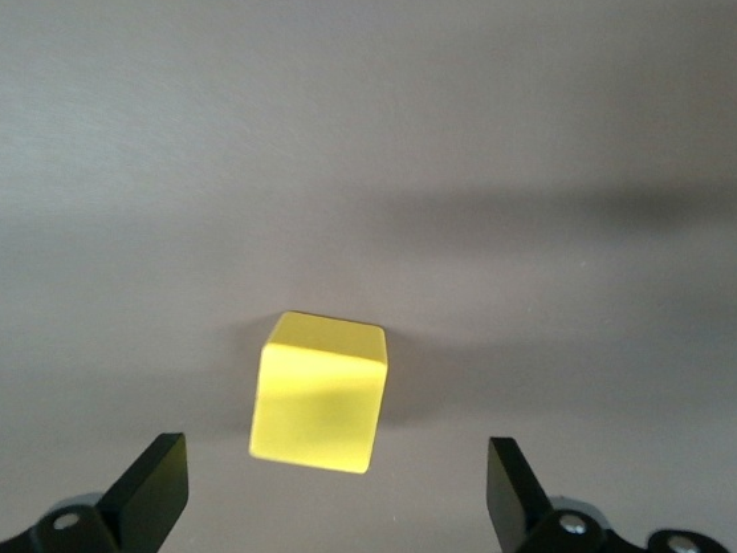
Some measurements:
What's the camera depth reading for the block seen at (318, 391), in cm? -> 20.6cm.
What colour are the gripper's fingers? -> The gripper's fingers are black.
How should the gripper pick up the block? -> Line the jaws up with two opposite sides of the block, then close them gently.
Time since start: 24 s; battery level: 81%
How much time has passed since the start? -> 24 s
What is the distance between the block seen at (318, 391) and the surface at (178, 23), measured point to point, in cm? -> 16.8cm.
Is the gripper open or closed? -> It is open.
